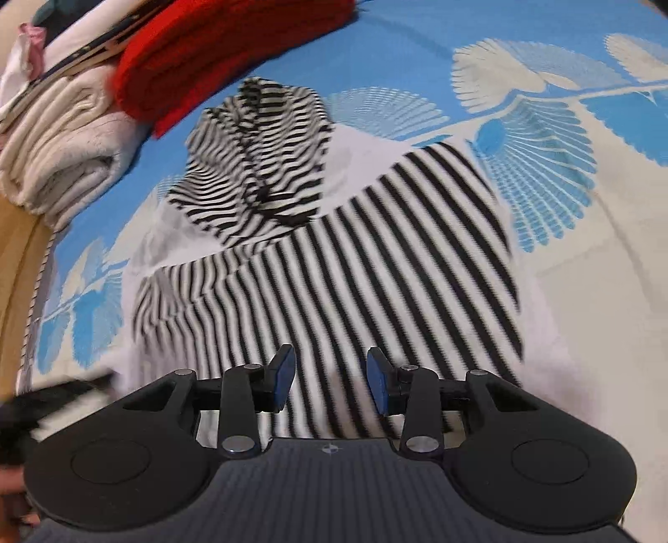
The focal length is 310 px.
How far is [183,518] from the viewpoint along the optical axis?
0.034m

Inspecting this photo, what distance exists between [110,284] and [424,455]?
543 mm

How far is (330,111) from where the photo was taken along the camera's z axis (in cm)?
36.7

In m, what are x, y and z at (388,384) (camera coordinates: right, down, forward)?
(0.017, 0.032, 0.090)

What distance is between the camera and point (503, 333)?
17.5 cm

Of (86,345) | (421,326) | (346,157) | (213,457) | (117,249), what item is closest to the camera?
(213,457)

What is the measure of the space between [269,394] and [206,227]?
302 millimetres

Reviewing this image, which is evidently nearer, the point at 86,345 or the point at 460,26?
the point at 460,26

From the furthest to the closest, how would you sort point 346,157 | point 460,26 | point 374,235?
1. point 460,26
2. point 346,157
3. point 374,235

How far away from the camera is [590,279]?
16.6 centimetres

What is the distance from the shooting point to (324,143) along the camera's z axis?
305 millimetres

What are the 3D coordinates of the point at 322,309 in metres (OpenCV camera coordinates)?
(-0.006, 0.023, 0.243)

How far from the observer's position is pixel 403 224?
0.230 m

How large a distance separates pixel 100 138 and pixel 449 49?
0.749 metres

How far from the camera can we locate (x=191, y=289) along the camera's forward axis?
0.313 meters

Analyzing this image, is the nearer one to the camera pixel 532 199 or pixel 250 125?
pixel 532 199

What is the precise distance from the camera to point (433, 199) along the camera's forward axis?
0.725 ft

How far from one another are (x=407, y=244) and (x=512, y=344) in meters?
0.103

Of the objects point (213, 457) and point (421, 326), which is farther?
point (421, 326)

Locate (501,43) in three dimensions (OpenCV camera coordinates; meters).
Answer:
(0.243, -0.337, 0.298)

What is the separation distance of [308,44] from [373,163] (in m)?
0.454

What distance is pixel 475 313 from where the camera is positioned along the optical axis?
7.28 inches

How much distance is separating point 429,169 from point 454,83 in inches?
7.01
